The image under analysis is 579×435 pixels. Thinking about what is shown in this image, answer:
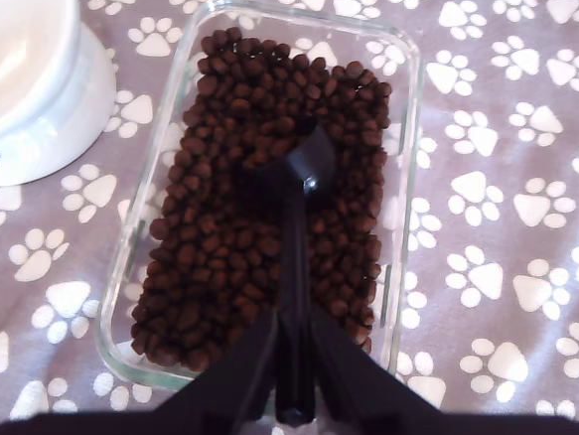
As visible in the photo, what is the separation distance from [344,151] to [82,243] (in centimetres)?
14.5

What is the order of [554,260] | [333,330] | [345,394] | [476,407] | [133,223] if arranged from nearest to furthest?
[345,394]
[333,330]
[133,223]
[476,407]
[554,260]

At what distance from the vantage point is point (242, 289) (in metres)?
0.197

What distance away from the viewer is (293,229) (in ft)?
0.532

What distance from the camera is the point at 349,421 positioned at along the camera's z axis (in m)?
0.083

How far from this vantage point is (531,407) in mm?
224

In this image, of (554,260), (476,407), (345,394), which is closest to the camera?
(345,394)

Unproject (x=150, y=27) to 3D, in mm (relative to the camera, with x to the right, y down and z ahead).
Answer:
(-89, -122, 291)

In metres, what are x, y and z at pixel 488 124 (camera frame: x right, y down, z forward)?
(0.122, -0.057, 0.279)

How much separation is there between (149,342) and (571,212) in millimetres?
239

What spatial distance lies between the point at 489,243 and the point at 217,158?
0.515 feet

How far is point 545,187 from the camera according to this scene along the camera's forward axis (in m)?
0.266

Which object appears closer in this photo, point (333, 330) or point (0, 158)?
point (333, 330)

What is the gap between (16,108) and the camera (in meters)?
0.203

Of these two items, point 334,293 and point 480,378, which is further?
point 480,378

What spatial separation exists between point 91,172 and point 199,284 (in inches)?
4.23

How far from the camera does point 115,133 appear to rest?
10.47 inches

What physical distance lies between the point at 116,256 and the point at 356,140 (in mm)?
128

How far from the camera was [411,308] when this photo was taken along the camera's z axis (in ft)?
0.785

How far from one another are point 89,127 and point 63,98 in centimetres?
2.7

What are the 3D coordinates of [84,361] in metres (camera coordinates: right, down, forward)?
(-0.101, 0.071, 0.221)

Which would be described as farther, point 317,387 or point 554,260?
point 554,260

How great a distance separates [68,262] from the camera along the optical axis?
0.759ft
